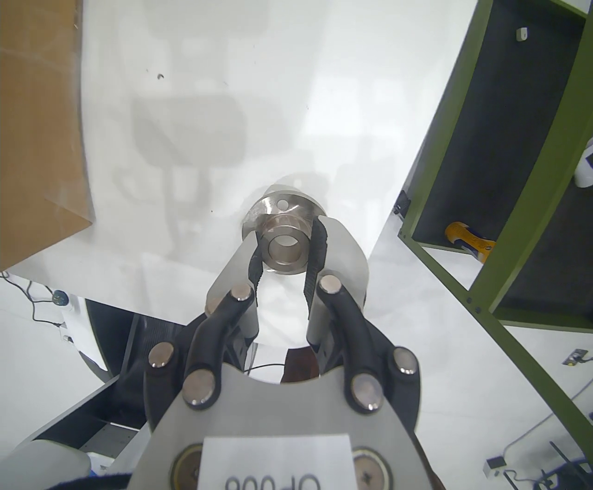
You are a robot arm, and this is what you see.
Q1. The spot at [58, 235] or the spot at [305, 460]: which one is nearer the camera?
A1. spot at [305, 460]

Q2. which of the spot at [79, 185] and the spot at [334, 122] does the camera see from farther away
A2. spot at [79, 185]

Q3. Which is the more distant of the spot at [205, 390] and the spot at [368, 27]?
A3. spot at [368, 27]

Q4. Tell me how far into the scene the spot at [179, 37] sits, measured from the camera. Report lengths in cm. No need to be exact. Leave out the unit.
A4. 12

